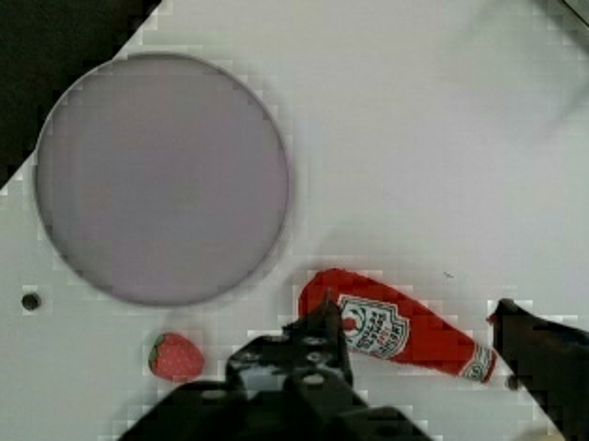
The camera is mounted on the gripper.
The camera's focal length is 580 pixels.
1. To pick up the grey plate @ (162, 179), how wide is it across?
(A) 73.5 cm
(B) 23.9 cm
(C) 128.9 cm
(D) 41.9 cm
B
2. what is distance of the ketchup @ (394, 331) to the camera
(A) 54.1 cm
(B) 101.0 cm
A
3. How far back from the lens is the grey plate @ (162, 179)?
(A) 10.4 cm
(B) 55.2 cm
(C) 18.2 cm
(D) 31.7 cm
B
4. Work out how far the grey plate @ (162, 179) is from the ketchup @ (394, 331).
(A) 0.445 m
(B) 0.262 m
B
